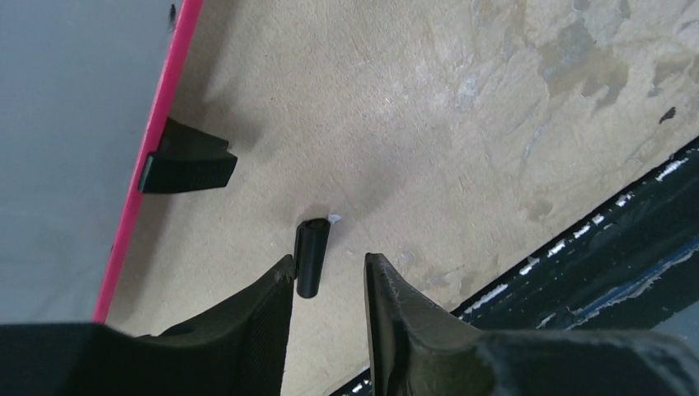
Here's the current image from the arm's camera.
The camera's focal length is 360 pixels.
the surface at x=438, y=145 observed depth ... 157 mm
front-most of the surface at x=79, y=109, the surface at x=282, y=181 ... the surface at x=79, y=109
viewer distance to the surface at x=525, y=101 ... 154 mm
sensor-to-surface at x=364, y=200 distance ... 164 mm
Euclidean the surface at x=282, y=181–the surface at x=2, y=182 ... 88 mm
depth to the surface at x=2, y=182 ... 83 mm
